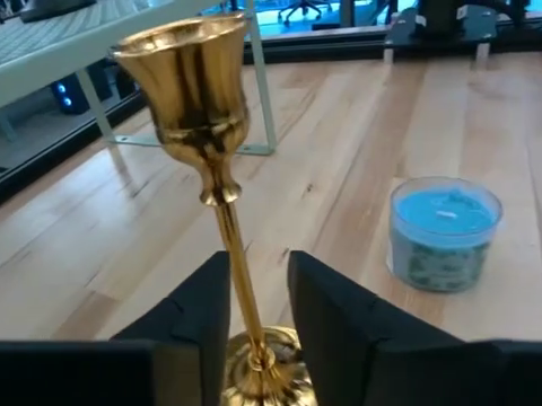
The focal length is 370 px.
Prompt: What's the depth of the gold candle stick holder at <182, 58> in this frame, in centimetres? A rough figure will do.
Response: Roughly 7 centimetres.

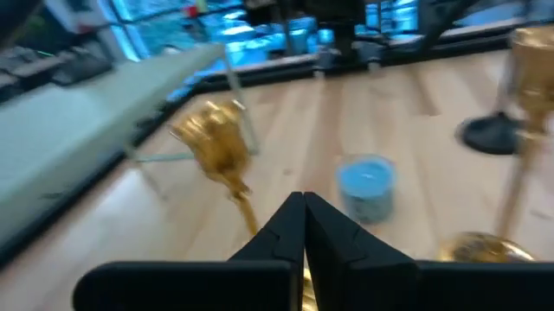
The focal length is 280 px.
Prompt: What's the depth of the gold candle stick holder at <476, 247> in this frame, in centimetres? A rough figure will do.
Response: Roughly 20 centimetres.

